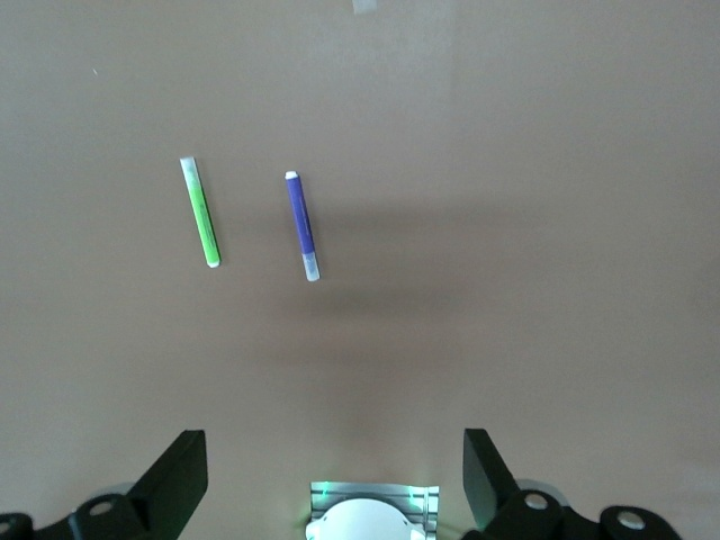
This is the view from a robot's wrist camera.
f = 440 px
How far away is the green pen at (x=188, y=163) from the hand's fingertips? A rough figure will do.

I'd put it at 17 in.

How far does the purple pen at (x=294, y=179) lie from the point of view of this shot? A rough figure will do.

Estimated at 20 in.

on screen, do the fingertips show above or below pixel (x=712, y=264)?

In the image, the fingertips are below pixel (x=712, y=264).

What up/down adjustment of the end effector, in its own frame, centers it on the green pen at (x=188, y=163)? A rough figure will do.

It's 6 in up.

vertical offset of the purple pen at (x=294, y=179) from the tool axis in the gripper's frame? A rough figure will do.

6 in up in the tool frame.

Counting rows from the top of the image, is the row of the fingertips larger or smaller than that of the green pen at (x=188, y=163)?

The row number is larger for the fingertips.

